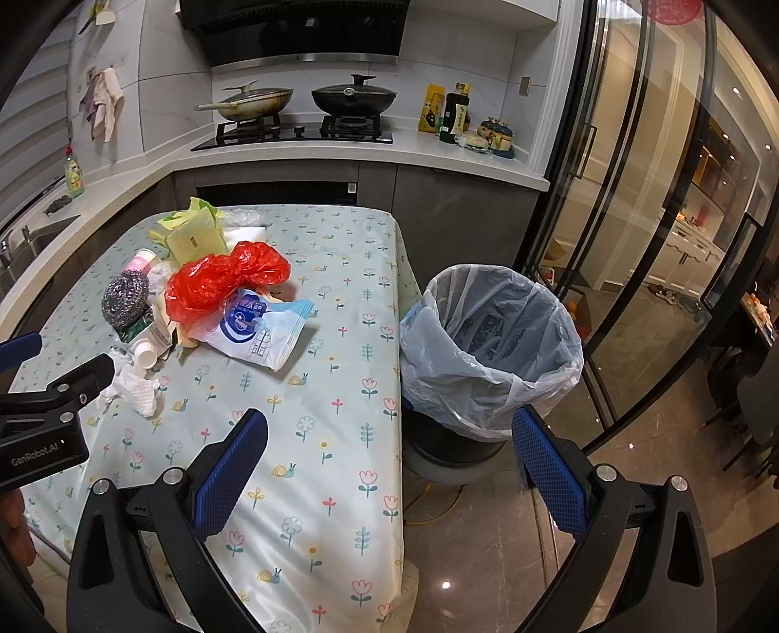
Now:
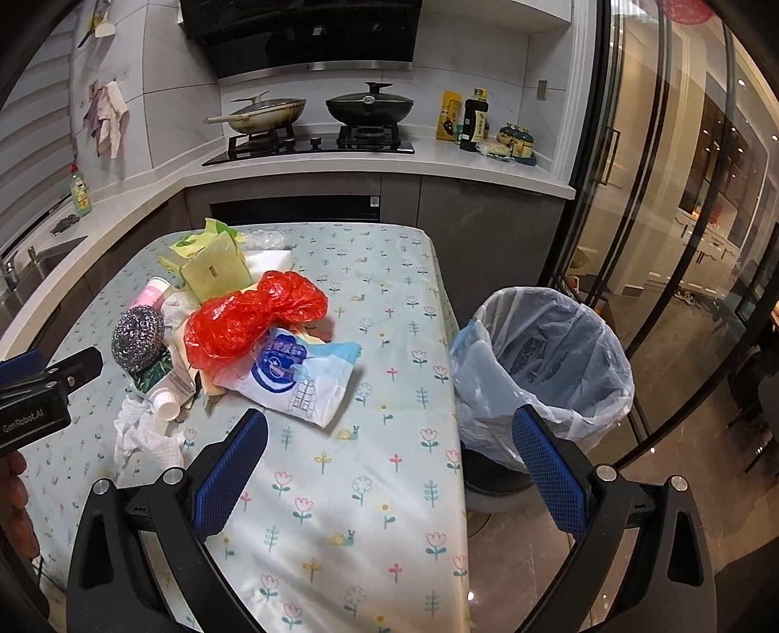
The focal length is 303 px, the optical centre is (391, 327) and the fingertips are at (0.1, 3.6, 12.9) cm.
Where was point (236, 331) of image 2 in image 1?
[209, 287]
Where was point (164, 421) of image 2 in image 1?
[143, 369]
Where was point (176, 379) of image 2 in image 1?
[156, 331]
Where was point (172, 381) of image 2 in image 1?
[152, 333]
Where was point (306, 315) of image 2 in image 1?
[270, 278]
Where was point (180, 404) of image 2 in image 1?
[158, 355]
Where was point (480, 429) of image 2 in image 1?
[425, 389]
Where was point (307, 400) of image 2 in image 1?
[263, 347]
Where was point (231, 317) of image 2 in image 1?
[205, 275]
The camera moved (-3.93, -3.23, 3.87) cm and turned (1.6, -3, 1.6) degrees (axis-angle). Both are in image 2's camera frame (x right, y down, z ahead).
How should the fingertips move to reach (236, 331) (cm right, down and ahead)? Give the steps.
In image 1: (209, 287)
Lens distortion: too large to triangulate
Depth by eye ≈ 24.7 cm
Right of the camera ≈ -14.0 cm
Down from the camera ≈ 0.4 cm
From the fingertips = (right, down, depth) - fingertips = (-14.0, 0.4, 24.7) - (0.1, 3.6, 12.9) = (-14.1, -3.2, 11.8) cm
Would the fingertips close on that exact spot? no
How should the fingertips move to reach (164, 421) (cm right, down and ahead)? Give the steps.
In image 1: (143, 369)
Lens distortion: too large to triangulate
Depth by eye ≈ 23.4 cm
Right of the camera ≈ -23.4 cm
Down from the camera ≈ 9.7 cm
From the fingertips = (right, down, depth) - fingertips = (-23.4, 9.7, 23.4) - (0.1, 3.6, 12.9) = (-23.5, 6.1, 10.5) cm
Would the fingertips close on that exact spot? no
